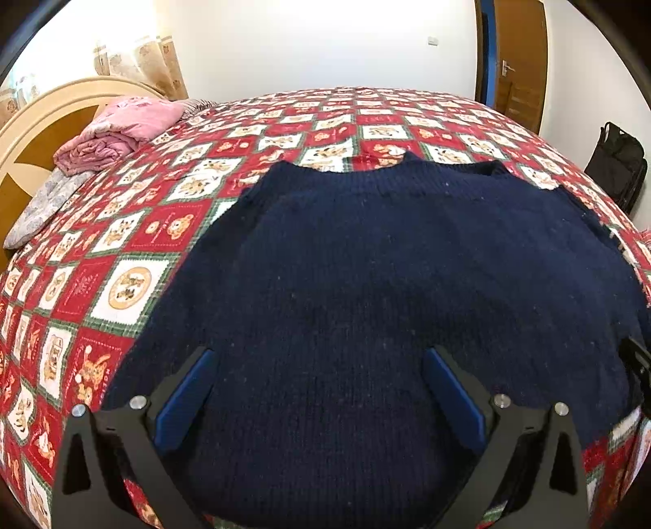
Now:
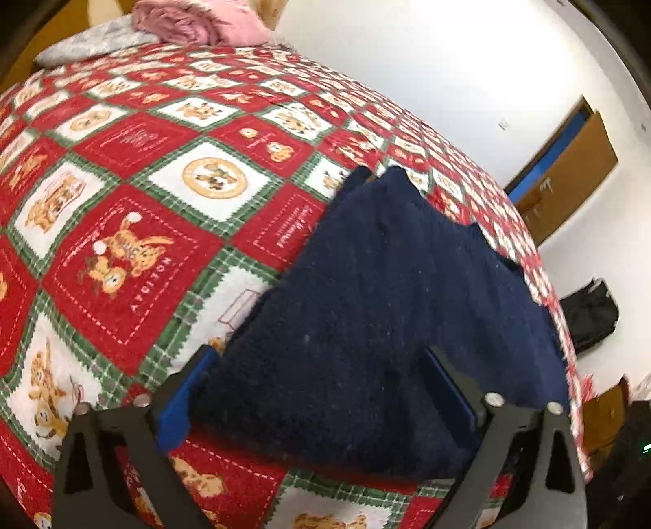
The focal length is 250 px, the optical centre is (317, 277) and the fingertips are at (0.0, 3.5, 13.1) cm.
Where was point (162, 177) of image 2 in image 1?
[98, 309]
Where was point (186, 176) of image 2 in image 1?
[111, 300]
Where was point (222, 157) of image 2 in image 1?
[132, 266]
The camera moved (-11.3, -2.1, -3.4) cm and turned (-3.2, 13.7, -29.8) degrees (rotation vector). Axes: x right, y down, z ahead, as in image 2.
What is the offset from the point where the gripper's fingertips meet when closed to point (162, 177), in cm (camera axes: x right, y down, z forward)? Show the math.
Match in image 1: (98, 309)
Lens distortion: too large to triangulate
Depth by eye ~ 14.6 cm
Right of the camera ~ -11.4 cm
Down from the camera ~ -7.3 cm
Offset = (right, down, depth) - fingertips = (-11.4, -7.3, 14.6) - (0.0, 3.5, 13.1) = (-11.4, -10.8, 1.5) cm
Between the fingers? no
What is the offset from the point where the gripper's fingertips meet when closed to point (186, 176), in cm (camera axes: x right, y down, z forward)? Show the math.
Match in image 1: (111, 300)
Lens distortion: too large to triangulate
Depth by eye ~ 15.6 cm
Right of the camera ~ -9.8 cm
Down from the camera ~ -7.5 cm
Offset = (right, down, depth) - fingertips = (-9.8, -7.5, 15.6) - (0.0, 3.5, 13.1) = (-9.8, -11.0, 2.5) cm
Between the fingers? no
